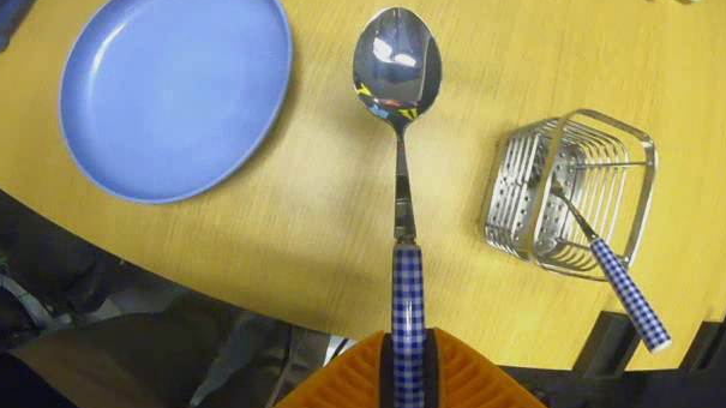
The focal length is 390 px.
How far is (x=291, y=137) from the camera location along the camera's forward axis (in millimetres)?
281

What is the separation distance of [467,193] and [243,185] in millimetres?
168

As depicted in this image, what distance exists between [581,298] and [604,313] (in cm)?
3.6

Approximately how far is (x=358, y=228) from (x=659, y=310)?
1.036 feet

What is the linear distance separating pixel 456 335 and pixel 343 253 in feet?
0.395

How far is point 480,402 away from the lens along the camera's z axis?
0.090m

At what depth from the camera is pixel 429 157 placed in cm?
28.4

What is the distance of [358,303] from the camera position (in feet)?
0.961

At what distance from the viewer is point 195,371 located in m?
0.506

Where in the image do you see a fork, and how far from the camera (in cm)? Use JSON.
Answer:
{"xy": [613, 269], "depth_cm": 19.3}

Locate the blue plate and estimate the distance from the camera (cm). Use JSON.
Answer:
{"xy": [175, 81], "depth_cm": 27.0}

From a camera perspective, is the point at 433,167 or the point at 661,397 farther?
the point at 661,397

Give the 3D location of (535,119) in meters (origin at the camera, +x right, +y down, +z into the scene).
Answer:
(0.135, -0.076, 0.281)

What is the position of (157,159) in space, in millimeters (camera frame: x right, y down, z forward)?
(-158, -36, 271)

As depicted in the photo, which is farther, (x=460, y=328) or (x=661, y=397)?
(x=661, y=397)

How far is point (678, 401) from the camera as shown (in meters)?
0.406

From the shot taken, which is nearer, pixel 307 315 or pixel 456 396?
pixel 456 396

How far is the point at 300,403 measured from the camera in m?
0.094

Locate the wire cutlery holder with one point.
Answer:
[571, 191]

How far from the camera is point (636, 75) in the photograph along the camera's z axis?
27.8 centimetres
